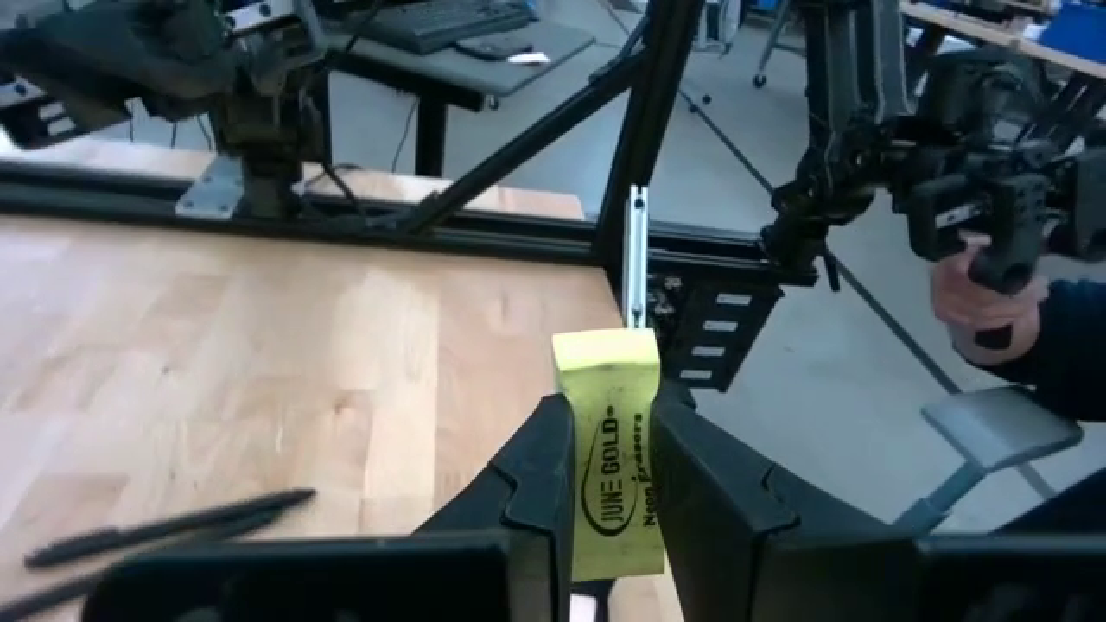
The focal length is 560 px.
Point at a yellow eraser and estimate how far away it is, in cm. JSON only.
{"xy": [609, 360], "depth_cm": 10.3}
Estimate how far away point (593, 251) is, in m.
0.641
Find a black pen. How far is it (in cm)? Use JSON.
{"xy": [87, 545], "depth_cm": 30.9}
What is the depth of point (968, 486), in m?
0.717
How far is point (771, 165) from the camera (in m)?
3.481
